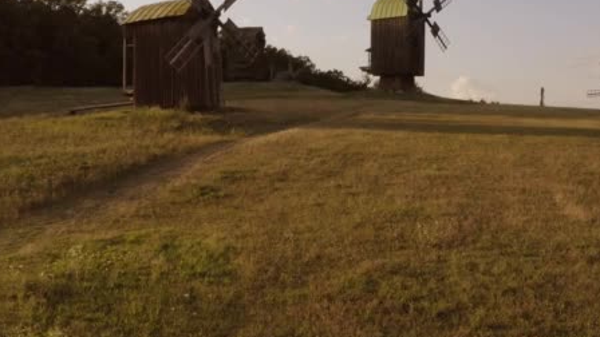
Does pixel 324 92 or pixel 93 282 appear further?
pixel 324 92

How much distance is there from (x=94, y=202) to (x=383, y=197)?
255 inches

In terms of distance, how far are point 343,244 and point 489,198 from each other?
13.7ft

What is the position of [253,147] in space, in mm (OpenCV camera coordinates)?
(-1400, -632, 20418)

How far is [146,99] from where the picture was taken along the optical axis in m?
29.7

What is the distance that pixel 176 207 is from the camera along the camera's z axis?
14416mm

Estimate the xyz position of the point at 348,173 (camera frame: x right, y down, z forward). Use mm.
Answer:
(1214, 115, 16684)

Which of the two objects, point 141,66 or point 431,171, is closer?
point 431,171

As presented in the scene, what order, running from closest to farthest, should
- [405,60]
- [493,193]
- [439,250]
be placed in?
1. [439,250]
2. [493,193]
3. [405,60]

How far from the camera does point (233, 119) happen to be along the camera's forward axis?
26.9 m

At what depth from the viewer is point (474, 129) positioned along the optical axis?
81.0 ft

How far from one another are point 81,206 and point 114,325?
6.45m

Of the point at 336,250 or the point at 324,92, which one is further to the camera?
the point at 324,92

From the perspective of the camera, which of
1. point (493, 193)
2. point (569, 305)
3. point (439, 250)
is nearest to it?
point (569, 305)

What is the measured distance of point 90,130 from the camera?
23.8 meters

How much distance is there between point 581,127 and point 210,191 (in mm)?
16612

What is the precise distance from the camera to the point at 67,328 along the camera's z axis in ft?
29.7

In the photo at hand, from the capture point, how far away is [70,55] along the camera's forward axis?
176 feet

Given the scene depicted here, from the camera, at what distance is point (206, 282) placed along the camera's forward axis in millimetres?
10285

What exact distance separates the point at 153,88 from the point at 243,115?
4379mm

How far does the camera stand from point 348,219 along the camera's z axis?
12815mm

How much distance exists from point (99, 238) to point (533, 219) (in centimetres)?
805

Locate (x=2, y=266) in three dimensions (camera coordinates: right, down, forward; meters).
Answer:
(-4.94, 1.63, 11.28)
